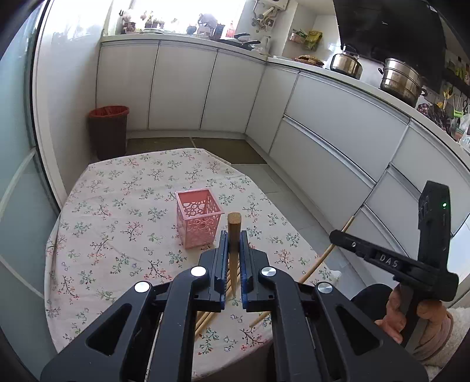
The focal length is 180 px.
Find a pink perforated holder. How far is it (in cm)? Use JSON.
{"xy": [199, 228], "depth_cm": 33.2}
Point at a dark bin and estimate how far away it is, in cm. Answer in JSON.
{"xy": [108, 121], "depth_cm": 75.0}
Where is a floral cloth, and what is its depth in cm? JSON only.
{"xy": [115, 236], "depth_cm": 32.8}
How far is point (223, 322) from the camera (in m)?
0.263
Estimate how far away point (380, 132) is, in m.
0.551
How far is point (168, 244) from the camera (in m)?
0.361
